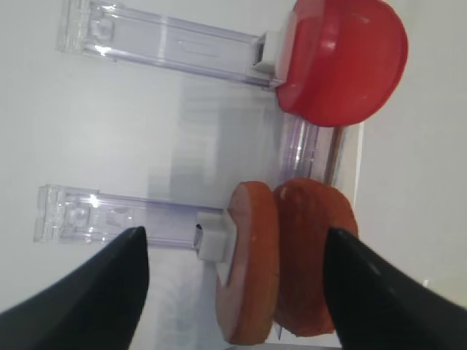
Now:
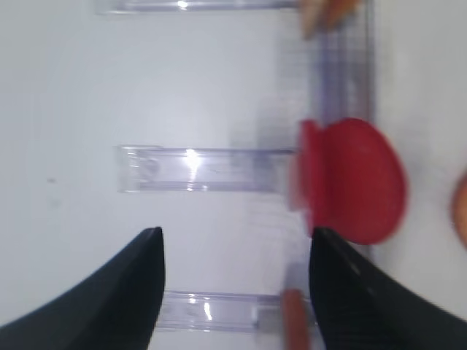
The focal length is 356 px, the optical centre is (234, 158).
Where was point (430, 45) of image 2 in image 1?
out of view
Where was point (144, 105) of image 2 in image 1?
out of view
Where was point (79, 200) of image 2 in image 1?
[15, 55]
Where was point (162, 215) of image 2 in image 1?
[125, 97]
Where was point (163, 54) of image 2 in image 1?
out of view
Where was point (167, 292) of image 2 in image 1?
[112, 195]
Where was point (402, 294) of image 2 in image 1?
on the gripper
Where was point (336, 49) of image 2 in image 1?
out of view
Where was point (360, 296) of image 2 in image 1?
on the gripper
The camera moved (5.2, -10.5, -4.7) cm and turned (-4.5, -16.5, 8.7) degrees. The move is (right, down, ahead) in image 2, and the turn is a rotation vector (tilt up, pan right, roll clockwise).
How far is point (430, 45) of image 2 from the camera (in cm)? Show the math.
Same point in image 1: out of view, so can't triangulate
Depth ≈ 26.9 cm
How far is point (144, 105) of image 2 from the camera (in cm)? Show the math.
Same point in image 1: out of view, so can't triangulate
Depth ≈ 28.9 cm
